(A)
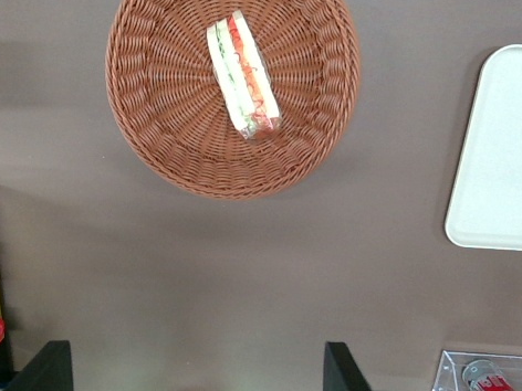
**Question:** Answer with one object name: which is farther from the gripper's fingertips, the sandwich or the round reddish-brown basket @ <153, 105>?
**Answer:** the round reddish-brown basket

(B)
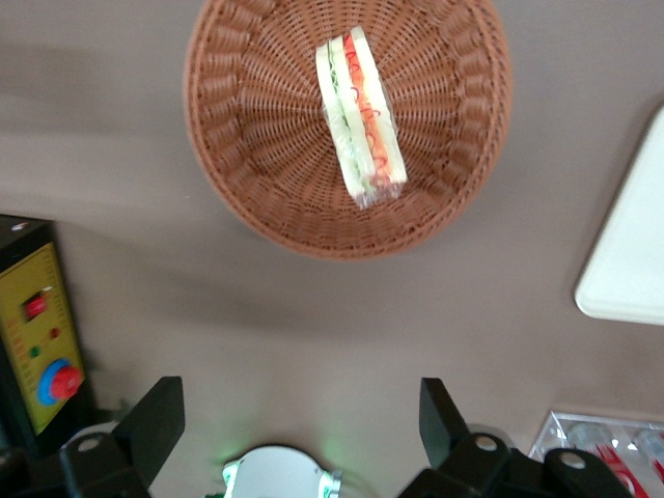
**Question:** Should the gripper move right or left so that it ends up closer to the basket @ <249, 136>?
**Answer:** left

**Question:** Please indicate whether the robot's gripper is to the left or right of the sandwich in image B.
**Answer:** left

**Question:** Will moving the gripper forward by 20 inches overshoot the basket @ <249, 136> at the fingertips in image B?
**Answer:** yes

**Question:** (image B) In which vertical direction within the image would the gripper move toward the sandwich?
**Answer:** up

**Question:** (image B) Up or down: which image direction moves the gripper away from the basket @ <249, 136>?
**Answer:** down

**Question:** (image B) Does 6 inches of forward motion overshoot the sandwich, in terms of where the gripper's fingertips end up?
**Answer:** no

